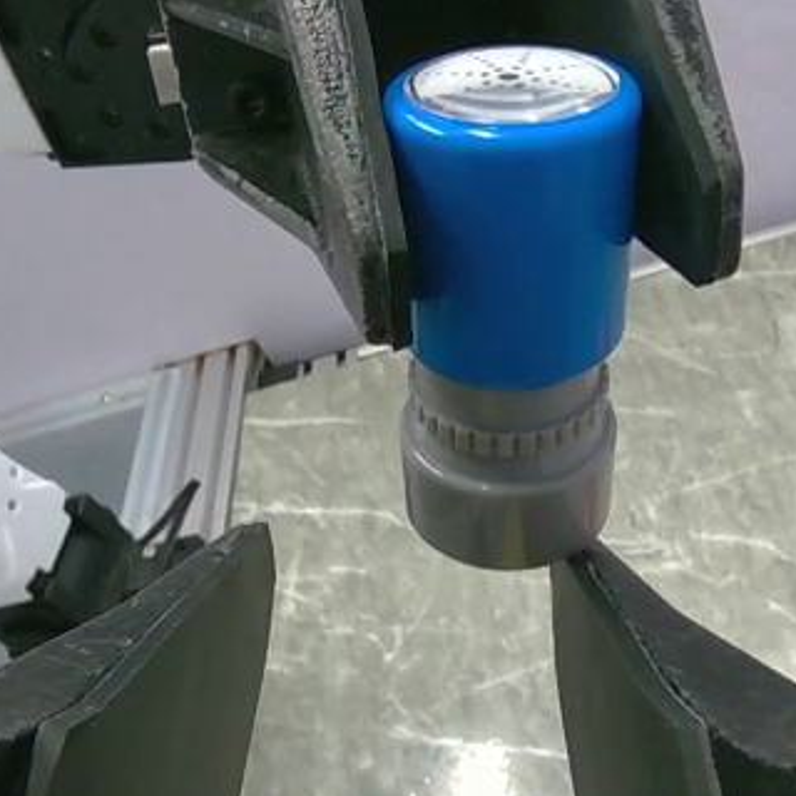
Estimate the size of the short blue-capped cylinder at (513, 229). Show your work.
Physical span: about 3.8 cm
Edges: (513, 48), (513, 389)
Span in the image = 389 - 48 = 341 px
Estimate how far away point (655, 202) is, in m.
0.11
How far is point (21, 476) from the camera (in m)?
0.49
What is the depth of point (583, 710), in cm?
11.4
